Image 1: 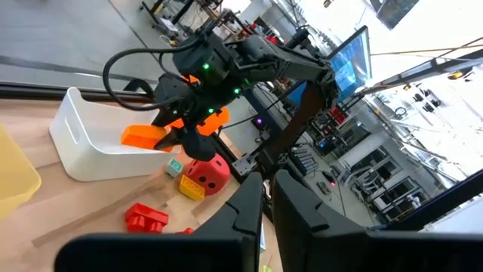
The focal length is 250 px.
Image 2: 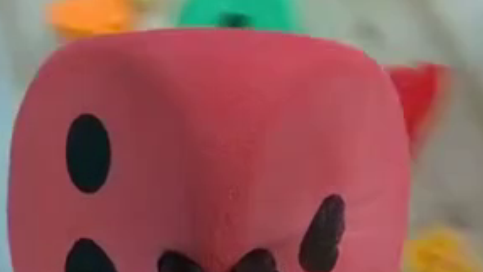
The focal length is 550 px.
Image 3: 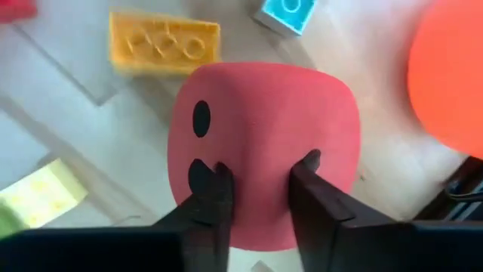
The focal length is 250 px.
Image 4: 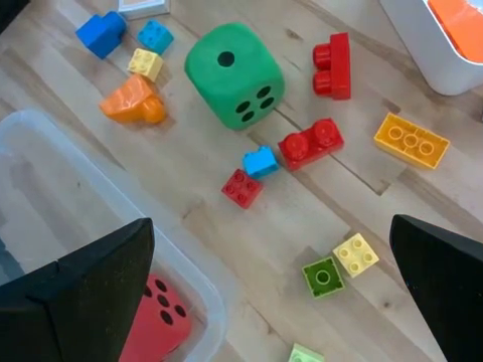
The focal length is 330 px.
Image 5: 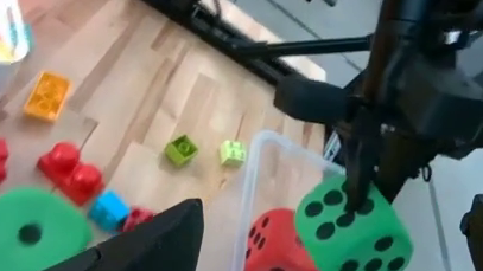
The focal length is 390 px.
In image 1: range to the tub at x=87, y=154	1.2 ft.
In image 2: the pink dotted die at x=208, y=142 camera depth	0.3 ft.
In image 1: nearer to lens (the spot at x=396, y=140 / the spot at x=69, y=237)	The spot at x=69, y=237.
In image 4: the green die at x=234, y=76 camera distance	1.0 ft.
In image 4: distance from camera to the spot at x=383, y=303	1.0 ft.
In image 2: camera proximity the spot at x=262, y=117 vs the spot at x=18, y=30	The spot at x=262, y=117.
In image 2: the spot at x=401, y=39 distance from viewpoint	1.3 ft.
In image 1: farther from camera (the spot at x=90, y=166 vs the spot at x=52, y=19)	The spot at x=52, y=19.
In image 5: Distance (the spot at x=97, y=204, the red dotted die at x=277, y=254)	0.7 ft.
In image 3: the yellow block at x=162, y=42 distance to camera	0.5 ft.
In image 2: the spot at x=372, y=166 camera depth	0.4 ft.
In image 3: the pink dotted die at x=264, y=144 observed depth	0.3 ft.
